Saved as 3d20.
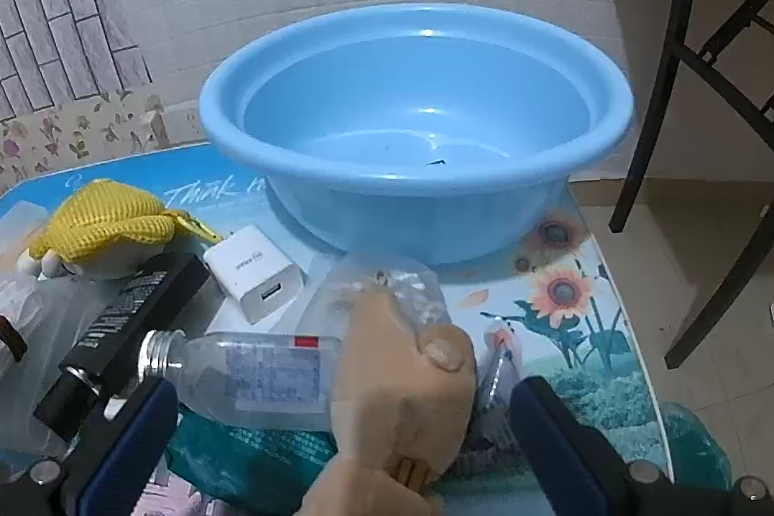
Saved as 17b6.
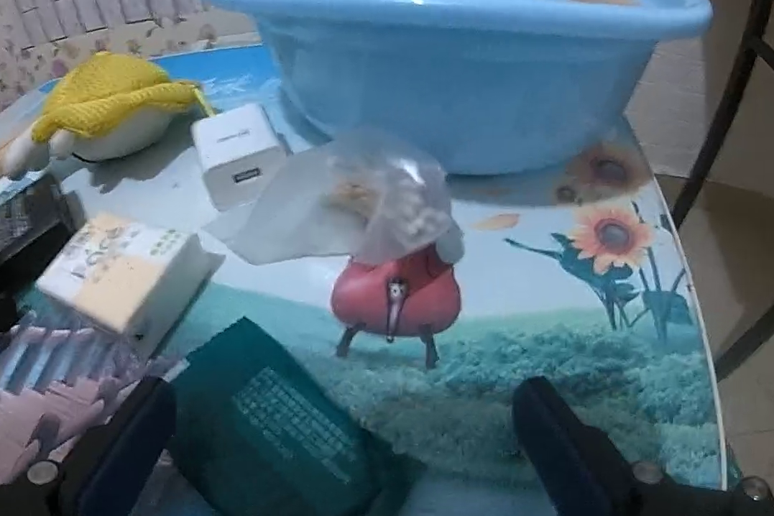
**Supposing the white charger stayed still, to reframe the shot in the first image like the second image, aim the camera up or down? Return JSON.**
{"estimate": "down"}

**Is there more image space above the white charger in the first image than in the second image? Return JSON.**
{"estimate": "yes"}

